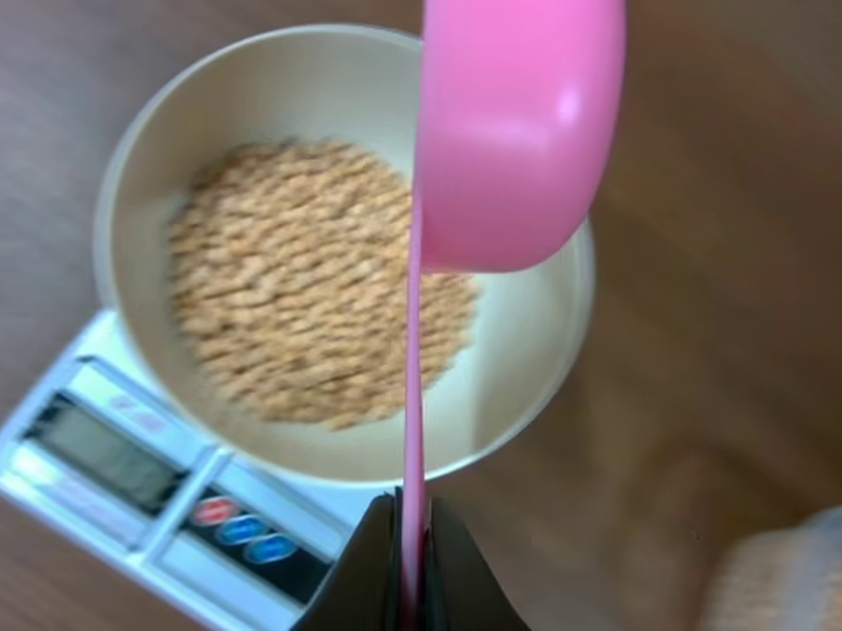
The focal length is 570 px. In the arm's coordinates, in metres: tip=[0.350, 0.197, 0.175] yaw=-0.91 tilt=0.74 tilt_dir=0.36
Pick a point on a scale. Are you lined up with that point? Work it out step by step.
Scale: pixel (227, 535)
Where the gripper would land if it went straight down: (317, 492)
Error right in the picture ≈ -0.037 m
Error up in the picture ≈ -0.018 m
Picture right, in the arm's axes = (cos(yaw), sin(yaw)) = (cos(-0.91), sin(-0.91)) = (0.614, -0.790)
Picture up, in the arm's axes = (-sin(yaw), cos(yaw)) = (0.790, 0.614)
Move = error right × picture right + error up × picture up = -0.037 × (0.614, -0.790) + (-0.018) × (0.790, 0.614) = (-0.037, 0.018) m
New position = tip + move = (0.350, 0.197) + (-0.037, 0.018) = (0.313, 0.215) m
Length of the move = √((-0.037)² + 0.018²) = 0.041 m
Lined up (within 0.02 m)? 0.041 ≥ 0.02, so no
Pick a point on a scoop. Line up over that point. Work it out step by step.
Scoop: pixel (521, 55)
Where the gripper would land if it went straight down: (317, 492)
Error right in the picture ≈ 0.010 m
Error up in the picture ≈ 0.072 m
Picture right, in the arm's axes = (cos(yaw), sin(yaw)) = (cos(-0.91), sin(-0.91)) = (0.614, -0.790)
Picture up, in the arm's axes = (-sin(yaw), cos(yaw)) = (0.790, 0.614)
Move = error right × picture right + error up × picture up = 0.010 × (0.614, -0.790) + 0.072 × (0.790, 0.614) = (0.063, 0.036) m
New position = tip + move = (0.350, 0.197) + (0.063, 0.036) = (0.413, 0.233) m
Length of the move = √(0.063² + 0.036²) = 0.073 m
Lined up to begin with (within 0.02 m)? 0.073 ≥ 0.02, so no
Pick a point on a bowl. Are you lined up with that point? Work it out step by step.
Bowl: pixel (307, 81)
Where the gripper would land if it went straight down: (317, 492)
Error right in the picture ≈ -0.018 m
Error up in the picture ≈ 0.159 m
Picture right, in the arm's axes = (cos(yaw), sin(yaw)) = (cos(-0.91), sin(-0.91)) = (0.614, -0.790)
Picture up, in the arm's axes = (-sin(yaw), cos(yaw)) = (0.790, 0.614)
Move = error right × picture right + error up × picture up = -0.018 × (0.614, -0.790) + 0.159 × (0.790, 0.614) = (0.115, 0.112) m
New position = tip + move = (0.350, 0.197) + (0.115, 0.112) = (0.465, 0.309) m
Length of the move = √(0.115² + 0.112²) = 0.161 m
Lined up (within 0.02 m)? 0.161 ≥ 0.02, so no
